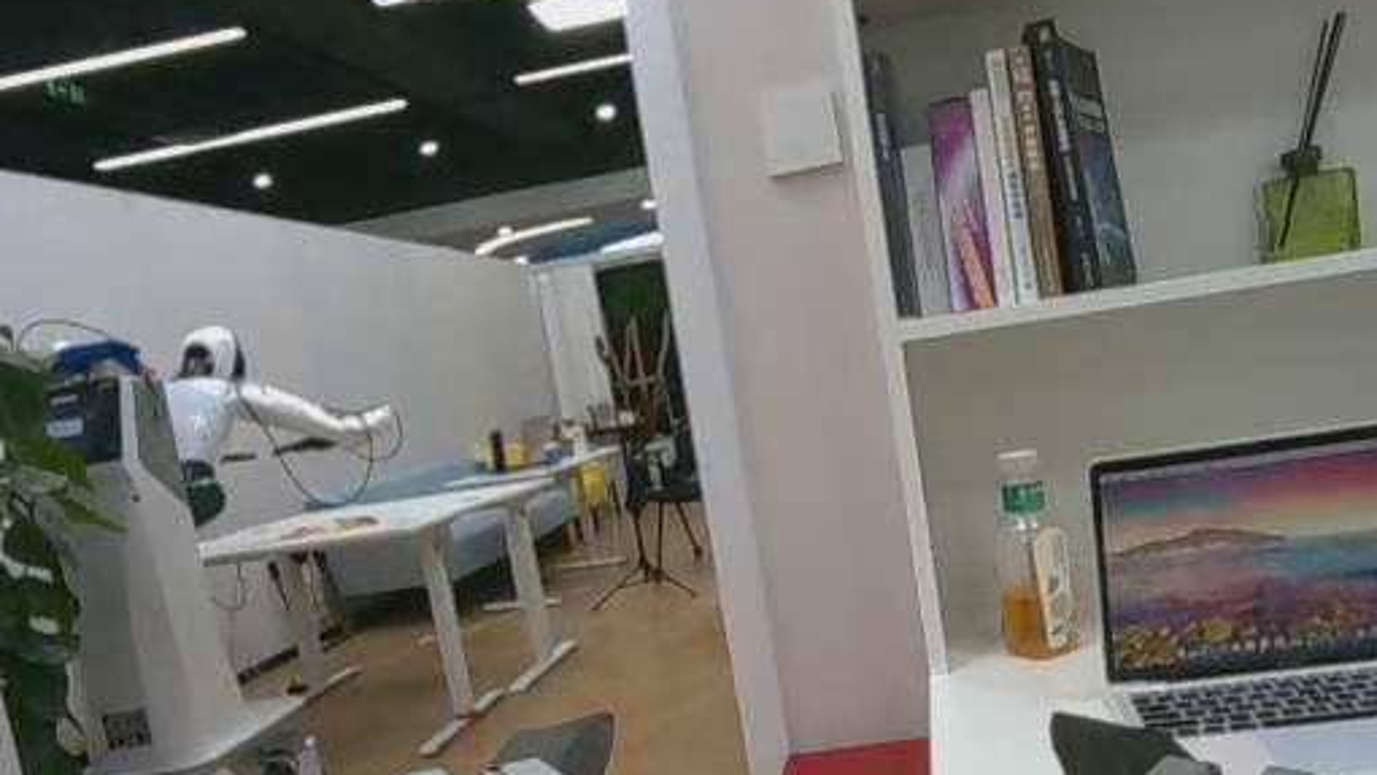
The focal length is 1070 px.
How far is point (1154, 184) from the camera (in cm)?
117.3
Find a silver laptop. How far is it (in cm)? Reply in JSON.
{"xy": [1291, 581], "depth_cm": 85.9}
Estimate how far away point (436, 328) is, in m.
6.026
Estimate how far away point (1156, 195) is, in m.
1.174
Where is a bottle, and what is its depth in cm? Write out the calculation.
Position in the image: (1032, 560)
Opposite edges: (996, 557), (1066, 552)
Span in the image = √((1066 − 996)² + (557 − 552)²) = 70 px
True span ≈ 6.7 cm
Distance from the camera = focal length × true span ÷ span in the image = 1070 × 6.7 ÷ 70 = 102.4 cm
